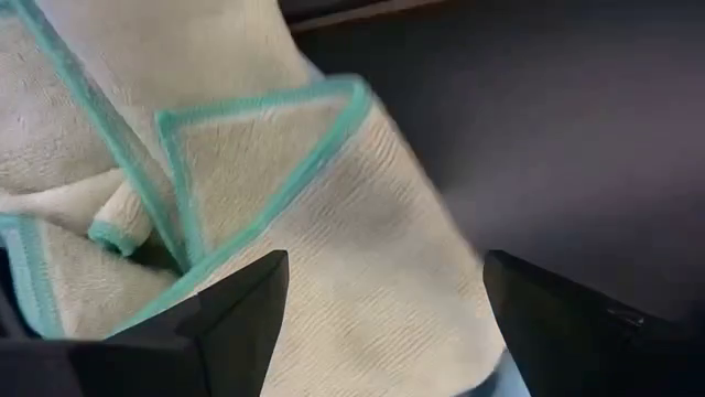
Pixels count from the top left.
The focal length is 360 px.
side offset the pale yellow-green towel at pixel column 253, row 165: left: 4.7 centimeters
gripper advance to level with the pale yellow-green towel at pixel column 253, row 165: 3.0 centimeters
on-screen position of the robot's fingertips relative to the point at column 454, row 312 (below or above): above
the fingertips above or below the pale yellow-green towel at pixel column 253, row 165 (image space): below
